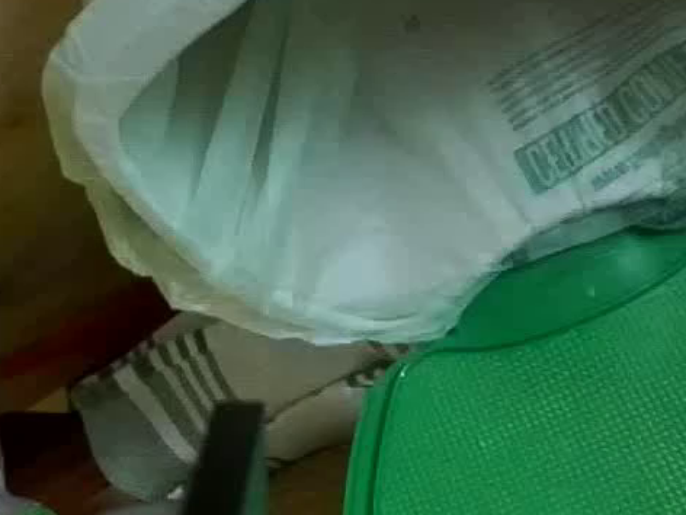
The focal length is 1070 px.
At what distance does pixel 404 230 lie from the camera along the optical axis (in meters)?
0.422

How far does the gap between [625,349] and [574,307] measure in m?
0.026

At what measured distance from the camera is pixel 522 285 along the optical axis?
0.434 meters

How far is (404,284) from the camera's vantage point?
0.423 meters

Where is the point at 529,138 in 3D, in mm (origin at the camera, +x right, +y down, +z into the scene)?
(73, -46, 418)

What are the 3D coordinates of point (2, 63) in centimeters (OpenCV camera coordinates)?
(-17.8, -10.1, 56.5)

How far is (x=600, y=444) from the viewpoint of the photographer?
1.329 feet

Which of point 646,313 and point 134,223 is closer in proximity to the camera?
point 134,223

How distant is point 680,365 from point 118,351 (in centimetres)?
51.2

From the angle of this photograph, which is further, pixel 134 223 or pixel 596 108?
pixel 596 108

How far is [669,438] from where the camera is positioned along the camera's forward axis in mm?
399

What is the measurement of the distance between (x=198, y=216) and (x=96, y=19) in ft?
0.258

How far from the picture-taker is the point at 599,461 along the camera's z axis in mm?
402

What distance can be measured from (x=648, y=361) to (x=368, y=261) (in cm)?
11.7

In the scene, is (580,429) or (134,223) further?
(580,429)

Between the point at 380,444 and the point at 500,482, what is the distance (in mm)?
51

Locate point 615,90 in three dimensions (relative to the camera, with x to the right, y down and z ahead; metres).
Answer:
(0.105, -0.064, 0.416)

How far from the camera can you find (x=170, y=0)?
0.951 ft

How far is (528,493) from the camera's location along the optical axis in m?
0.402

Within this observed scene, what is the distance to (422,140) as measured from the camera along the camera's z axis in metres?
0.420

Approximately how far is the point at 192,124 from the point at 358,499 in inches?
6.31
